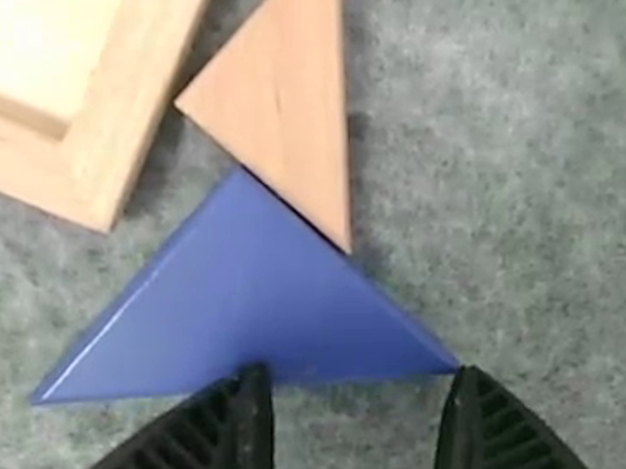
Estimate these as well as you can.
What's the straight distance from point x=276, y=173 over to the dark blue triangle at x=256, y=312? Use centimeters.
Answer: 2.1 cm
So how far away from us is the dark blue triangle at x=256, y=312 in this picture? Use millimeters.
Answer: 115 mm
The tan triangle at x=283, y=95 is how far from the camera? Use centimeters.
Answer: 11.3 cm
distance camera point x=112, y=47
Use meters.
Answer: 0.114 m
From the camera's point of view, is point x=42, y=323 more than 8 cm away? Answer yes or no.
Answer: Yes
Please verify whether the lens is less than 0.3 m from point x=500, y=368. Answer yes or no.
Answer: Yes
